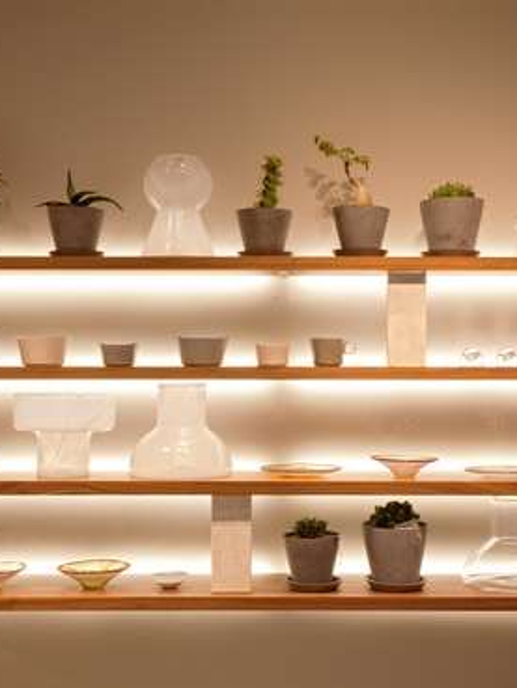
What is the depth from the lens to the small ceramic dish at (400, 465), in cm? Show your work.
Opposite edges: (371, 458), (437, 459)
Real size parallel to the image plane ≈ 18.6 cm
Size in pixels = √((437 - 371)² + (459 - 458)²) = 66 px
Focal length ≈ 1000 px
Depth = focal length × real size / size in pixels = 1000 × 18.6 / 66 = 281.8 cm
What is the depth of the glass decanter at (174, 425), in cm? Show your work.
Opposite edges: (130, 462), (230, 462)
Real size parallel to the image plane ≈ 27.9 cm
Size in pixels = 230 - 130 = 100 px
Depth = focal length × real size / size in pixels = 1000 × 27.9 / 100 = 279.0 cm
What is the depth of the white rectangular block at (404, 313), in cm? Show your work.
Opposite edges: (406, 272), (406, 366)
Real size parallel to the image plane ≈ 26.4 cm
Size in pixels = 366 - 272 = 94 px
Depth = focal length × real size / size in pixels = 1000 × 26.4 / 94 = 280.9 cm
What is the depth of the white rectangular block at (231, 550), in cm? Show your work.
Opposite edges: (231, 495), (231, 593)
Real size parallel to the image plane ≈ 27.1 cm
Size in pixels = 593 - 495 = 98 px
Depth = focal length × real size / size in pixels = 1000 × 27.1 / 98 = 276.5 cm
